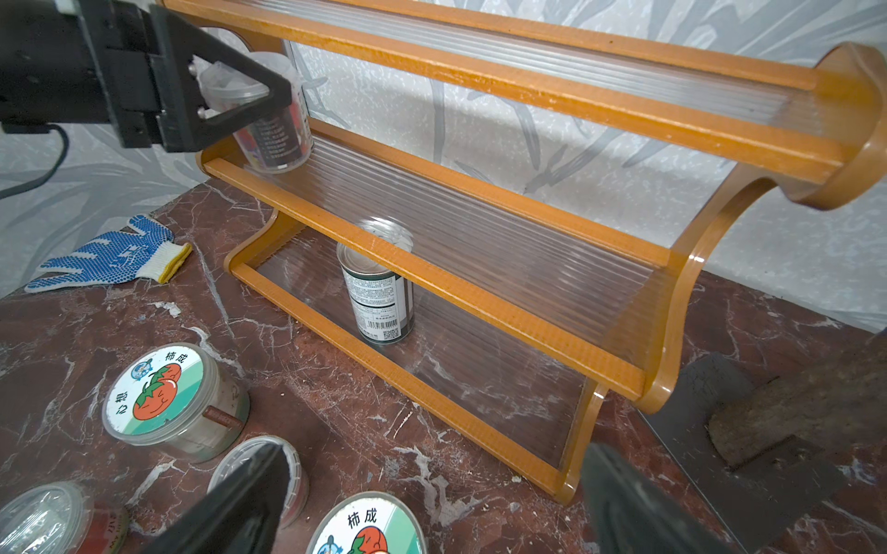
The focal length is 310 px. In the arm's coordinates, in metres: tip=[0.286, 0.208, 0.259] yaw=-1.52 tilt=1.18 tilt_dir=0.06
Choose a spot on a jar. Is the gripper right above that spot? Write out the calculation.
Jar: pixel (177, 406)
Spot straight below the gripper: (438, 532)
Error right in the image ≈ -0.225 m
Error up in the image ≈ 0.071 m
Image right, in the arm's axes = (cos(yaw), sin(yaw)) = (cos(-1.52), sin(-1.52)) = (0.051, -0.999)
Image up, in the arm's axes = (-sin(yaw), cos(yaw)) = (0.999, 0.051)
Move = error right * image right + error up * image up = -0.225 * (0.051, -0.999) + 0.071 * (0.999, 0.051) = (0.059, 0.228) m
Target = tip + move = (0.286, 0.208) + (0.059, 0.228) = (0.345, 0.436) m
Distance to move = sqrt(0.059^2 + 0.228^2) = 0.236 m
Lined up (within 0.02 m)? 0.236 >= 0.02, so no
